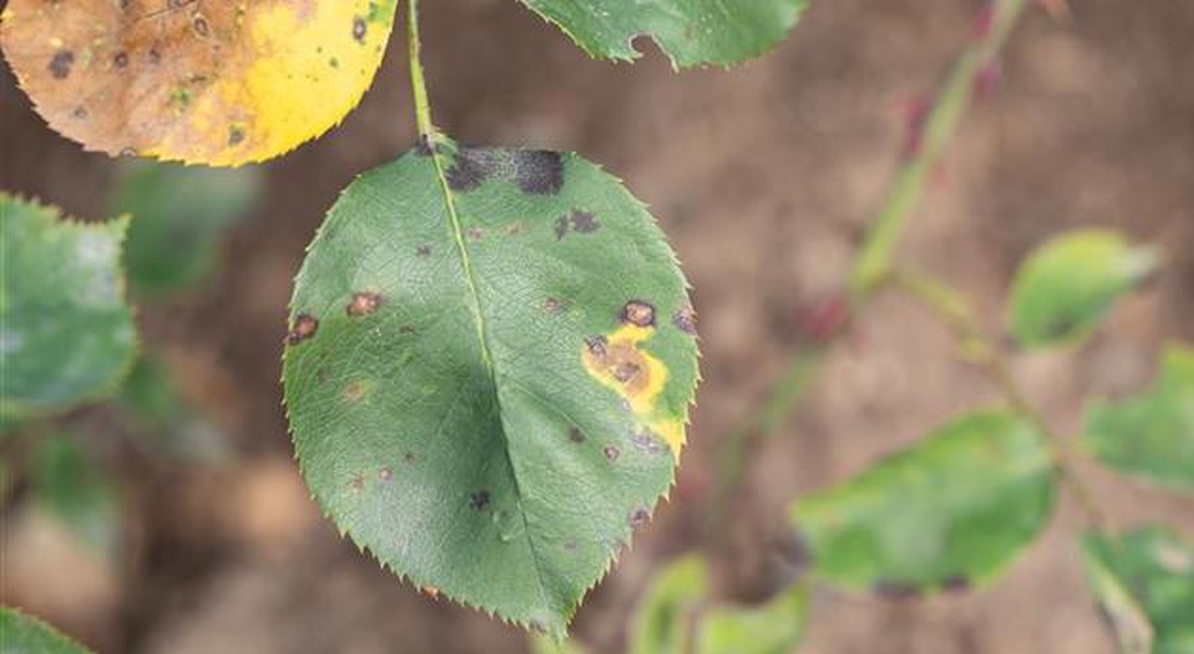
- How much is the width of the blurred green leaf at column 935, row 508? Answer in meters. Roughly is fine. Just the number.
= 0.02
- The leaf midrib vs the blurred green leaf at column 935, row 508, which is nearer the lens?
= leaf midrib
- How long would a straight line from the leaf midrib at column 484, row 351 to the blurred green leaf at column 935, row 508 be? Answer in meters. Roughly is fine. Just the number.
= 0.09
